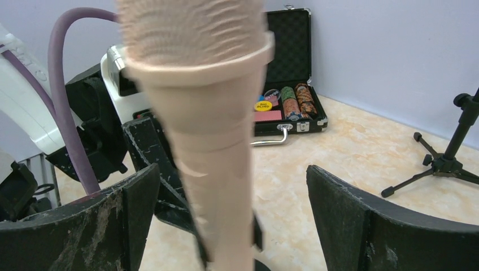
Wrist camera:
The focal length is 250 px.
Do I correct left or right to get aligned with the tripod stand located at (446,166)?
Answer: right
